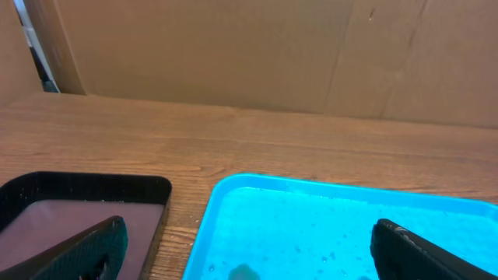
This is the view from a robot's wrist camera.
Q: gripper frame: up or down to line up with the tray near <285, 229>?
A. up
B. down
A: B
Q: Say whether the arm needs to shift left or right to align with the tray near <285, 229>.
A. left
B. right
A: B
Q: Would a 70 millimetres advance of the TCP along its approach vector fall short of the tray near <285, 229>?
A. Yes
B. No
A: A
